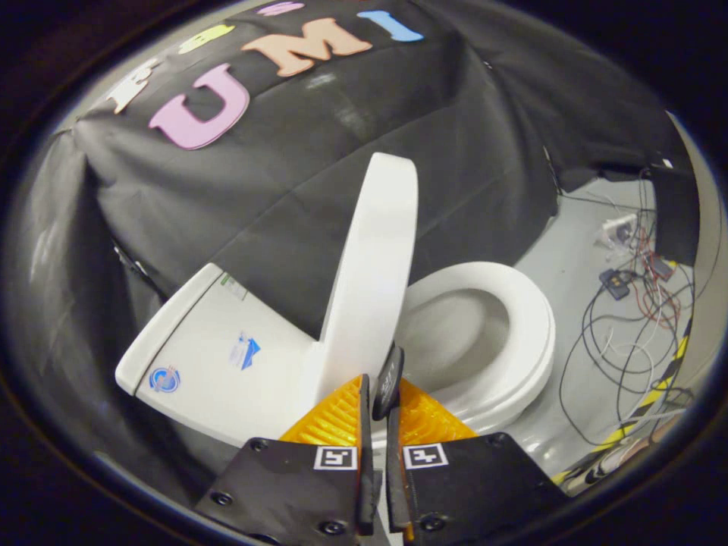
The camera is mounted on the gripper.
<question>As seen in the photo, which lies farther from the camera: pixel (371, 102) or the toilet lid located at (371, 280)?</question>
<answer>Pixel (371, 102).</answer>
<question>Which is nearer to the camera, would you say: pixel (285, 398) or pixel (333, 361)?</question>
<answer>Pixel (333, 361).</answer>
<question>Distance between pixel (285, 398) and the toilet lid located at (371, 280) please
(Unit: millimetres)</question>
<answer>Approx. 371 mm.</answer>
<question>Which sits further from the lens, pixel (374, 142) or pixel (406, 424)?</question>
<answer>Pixel (374, 142).</answer>
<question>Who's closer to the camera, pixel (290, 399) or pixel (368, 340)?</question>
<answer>Pixel (368, 340).</answer>
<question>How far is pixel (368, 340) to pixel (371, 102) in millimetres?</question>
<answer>Approx. 759 mm.</answer>
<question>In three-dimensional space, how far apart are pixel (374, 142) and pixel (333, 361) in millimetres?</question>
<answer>Approx. 695 mm.</answer>
